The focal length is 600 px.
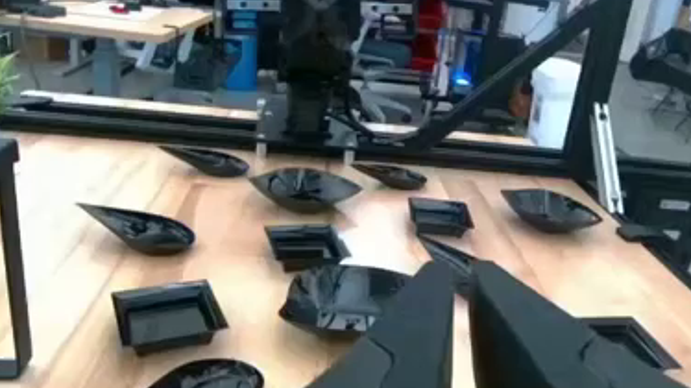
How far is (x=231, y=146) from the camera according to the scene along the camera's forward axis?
2.460ft

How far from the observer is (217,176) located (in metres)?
0.661

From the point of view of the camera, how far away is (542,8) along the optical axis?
3.440 m

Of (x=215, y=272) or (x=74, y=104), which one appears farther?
(x=74, y=104)

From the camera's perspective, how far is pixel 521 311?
0.261ft

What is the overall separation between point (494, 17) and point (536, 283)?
10.669 ft

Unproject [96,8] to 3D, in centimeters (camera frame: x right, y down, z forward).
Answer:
(-82.3, -62.1, 208.1)

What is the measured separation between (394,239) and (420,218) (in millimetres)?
42

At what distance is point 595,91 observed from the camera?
2.403 feet

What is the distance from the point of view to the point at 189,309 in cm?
41.6

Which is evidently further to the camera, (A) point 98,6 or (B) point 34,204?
(A) point 98,6

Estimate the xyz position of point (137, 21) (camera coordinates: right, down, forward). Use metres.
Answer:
(-0.654, -0.550, 1.969)

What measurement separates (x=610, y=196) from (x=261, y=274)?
17.64 inches

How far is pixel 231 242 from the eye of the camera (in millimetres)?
525

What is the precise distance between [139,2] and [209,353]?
2377mm

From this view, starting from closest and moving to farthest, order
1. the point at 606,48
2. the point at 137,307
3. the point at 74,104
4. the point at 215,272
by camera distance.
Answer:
the point at 137,307
the point at 215,272
the point at 606,48
the point at 74,104

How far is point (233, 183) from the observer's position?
65.0cm

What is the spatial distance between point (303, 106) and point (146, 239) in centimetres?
30.3

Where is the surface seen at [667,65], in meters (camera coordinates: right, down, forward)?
(0.500, -0.200, 0.877)

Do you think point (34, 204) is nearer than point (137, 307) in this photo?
No

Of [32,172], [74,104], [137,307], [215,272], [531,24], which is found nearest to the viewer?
[137,307]

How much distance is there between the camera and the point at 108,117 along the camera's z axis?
78.0 cm

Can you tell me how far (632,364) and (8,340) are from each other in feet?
1.319
